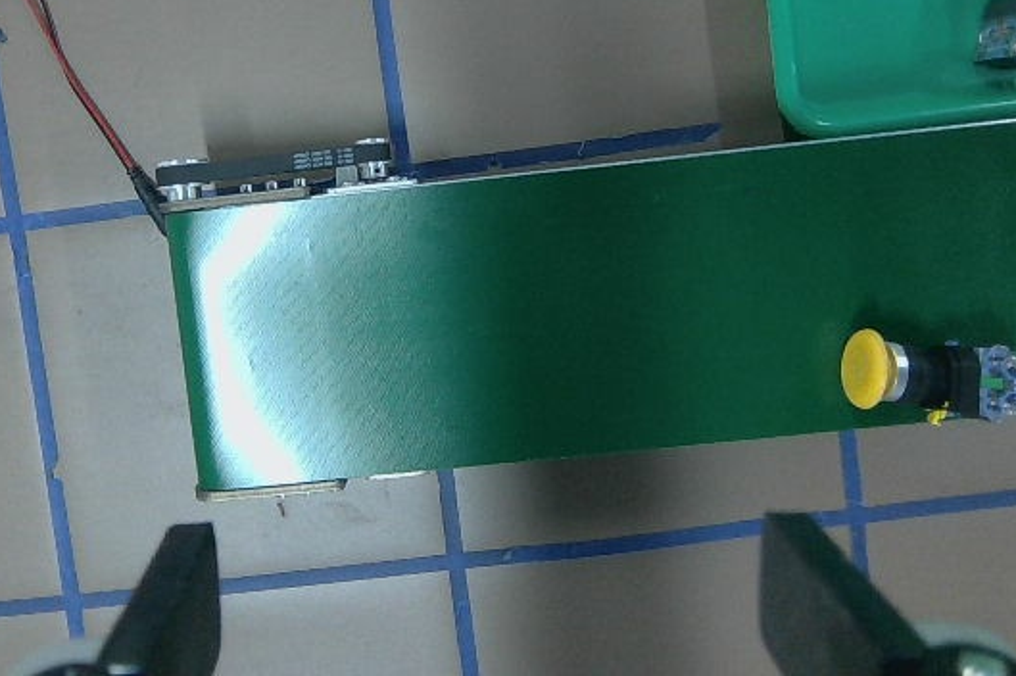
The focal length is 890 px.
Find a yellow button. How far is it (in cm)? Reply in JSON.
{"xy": [870, 369], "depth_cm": 43.2}
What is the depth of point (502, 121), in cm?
52.7
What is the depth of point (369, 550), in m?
0.55
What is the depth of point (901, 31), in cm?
51.3
